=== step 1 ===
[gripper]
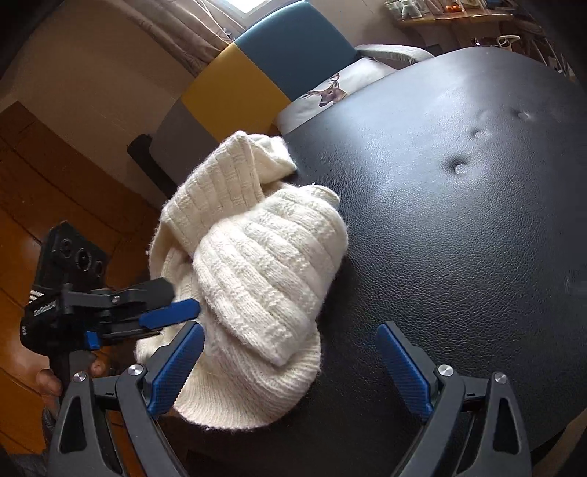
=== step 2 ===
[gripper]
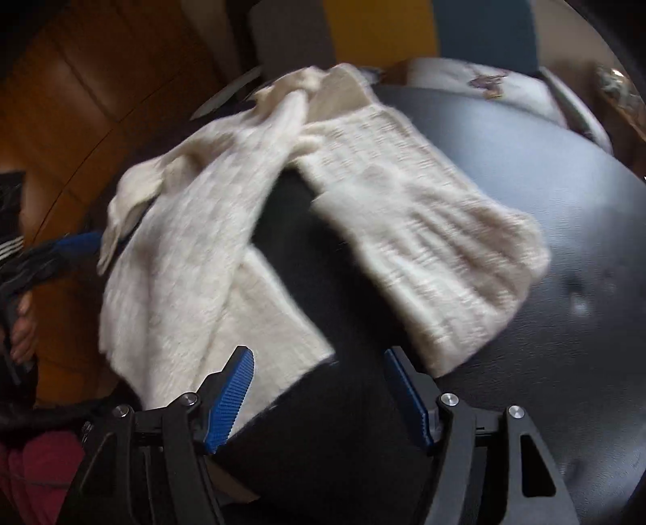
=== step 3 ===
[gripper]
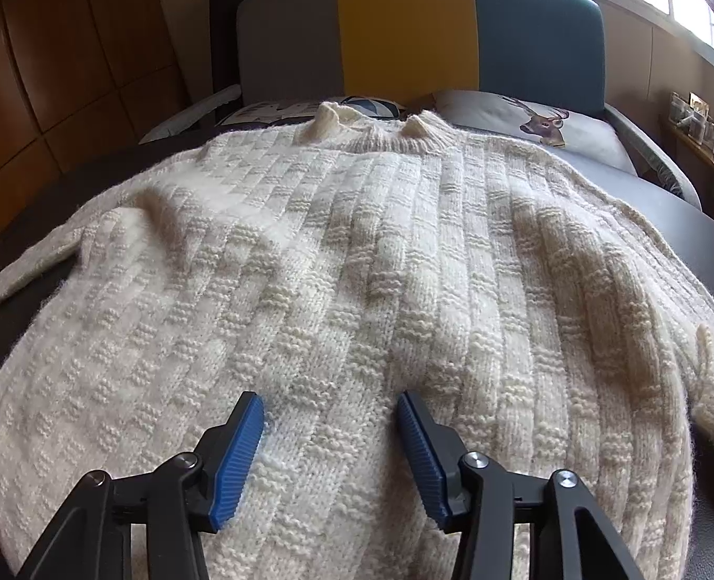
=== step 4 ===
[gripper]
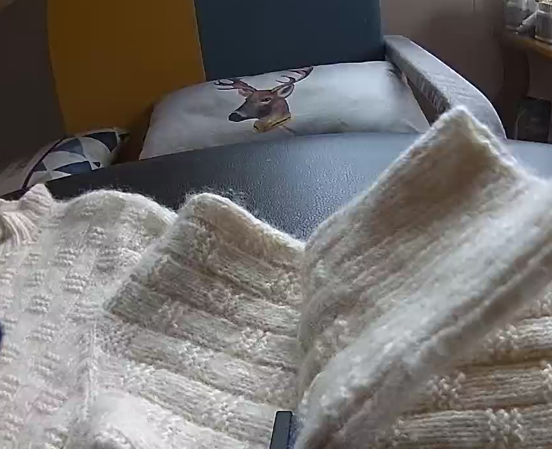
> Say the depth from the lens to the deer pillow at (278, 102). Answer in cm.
64.4
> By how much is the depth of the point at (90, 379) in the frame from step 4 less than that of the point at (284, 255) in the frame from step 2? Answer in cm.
3.4
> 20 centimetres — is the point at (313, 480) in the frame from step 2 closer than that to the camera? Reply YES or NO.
YES
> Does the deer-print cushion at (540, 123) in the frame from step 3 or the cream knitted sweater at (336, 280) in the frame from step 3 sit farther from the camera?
deer-print cushion
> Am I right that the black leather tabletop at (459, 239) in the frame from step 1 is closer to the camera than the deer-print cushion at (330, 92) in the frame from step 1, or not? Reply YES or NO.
YES
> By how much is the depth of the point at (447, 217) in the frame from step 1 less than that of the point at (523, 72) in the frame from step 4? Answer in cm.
80.2
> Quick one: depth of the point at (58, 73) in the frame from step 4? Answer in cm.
81.9
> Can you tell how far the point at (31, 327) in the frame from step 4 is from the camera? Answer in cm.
18.5
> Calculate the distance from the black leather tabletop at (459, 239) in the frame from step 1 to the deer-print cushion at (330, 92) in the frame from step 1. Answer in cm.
71.8
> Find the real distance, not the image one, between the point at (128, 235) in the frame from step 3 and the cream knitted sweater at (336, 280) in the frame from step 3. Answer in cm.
17.6
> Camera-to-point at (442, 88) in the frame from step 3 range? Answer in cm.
73.1
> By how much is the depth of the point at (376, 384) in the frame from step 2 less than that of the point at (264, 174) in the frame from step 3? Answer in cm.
14.3
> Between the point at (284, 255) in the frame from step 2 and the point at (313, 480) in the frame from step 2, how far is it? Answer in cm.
15.3
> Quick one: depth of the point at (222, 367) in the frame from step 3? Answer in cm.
13.2
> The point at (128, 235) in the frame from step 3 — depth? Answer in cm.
20.4
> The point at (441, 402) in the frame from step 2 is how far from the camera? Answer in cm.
6.3
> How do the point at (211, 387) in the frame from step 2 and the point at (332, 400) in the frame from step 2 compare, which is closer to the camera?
point at (211, 387) in the frame from step 2
